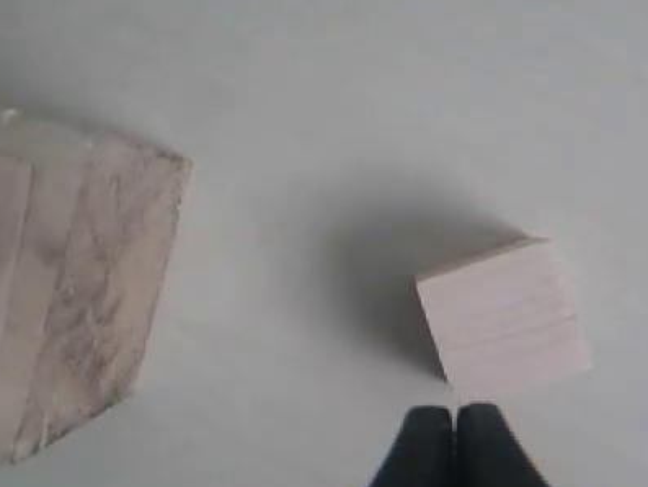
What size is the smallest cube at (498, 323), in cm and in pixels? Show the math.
Actual size: about 3.8 cm
Edge pixels: (436, 344), (568, 300)
Size in the image = sqrt((568 - 436)^2 + (344 - 300)^2) = 139 px
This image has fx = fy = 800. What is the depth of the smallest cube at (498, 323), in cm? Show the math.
Depth = focal length * actual size / size in the image = 800 * 3.8 / 139 = 21.9 cm
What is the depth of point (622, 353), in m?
0.26
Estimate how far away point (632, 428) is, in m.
0.27
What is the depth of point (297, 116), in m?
0.26
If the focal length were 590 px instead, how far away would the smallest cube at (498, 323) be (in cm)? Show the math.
Depth = focal length * actual size / size in the image = 590 * 3.8 / 139 = 16.1 cm
